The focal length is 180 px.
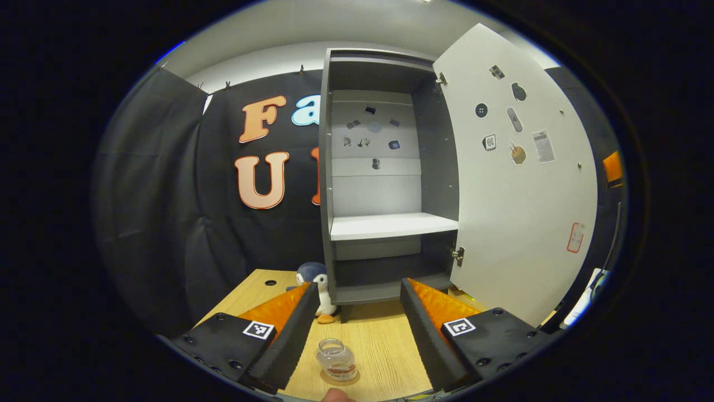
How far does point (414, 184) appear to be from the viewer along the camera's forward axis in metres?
0.690

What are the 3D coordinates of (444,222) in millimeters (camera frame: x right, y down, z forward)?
(243, 60, 443)

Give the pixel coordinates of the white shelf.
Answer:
(390, 226)

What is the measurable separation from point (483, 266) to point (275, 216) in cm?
87.3

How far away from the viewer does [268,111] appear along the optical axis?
799mm

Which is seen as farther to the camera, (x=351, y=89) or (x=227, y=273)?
(x=227, y=273)

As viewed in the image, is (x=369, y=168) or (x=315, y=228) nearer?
(x=369, y=168)

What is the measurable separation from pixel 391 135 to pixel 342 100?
0.909 feet

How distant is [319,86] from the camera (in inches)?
32.46

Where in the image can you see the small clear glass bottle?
(336,360)

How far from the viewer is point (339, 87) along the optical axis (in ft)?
2.011

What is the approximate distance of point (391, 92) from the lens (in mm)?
655

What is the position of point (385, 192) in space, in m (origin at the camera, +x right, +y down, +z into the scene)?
(0.118, -0.048, 0.683)

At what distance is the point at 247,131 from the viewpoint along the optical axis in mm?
792

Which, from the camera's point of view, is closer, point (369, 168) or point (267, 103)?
point (369, 168)

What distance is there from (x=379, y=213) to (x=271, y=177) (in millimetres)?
566

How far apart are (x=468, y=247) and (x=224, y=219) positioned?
1116 millimetres

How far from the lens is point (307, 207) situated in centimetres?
83.8

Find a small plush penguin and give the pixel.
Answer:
(318,279)

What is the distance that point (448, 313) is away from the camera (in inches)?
3.16
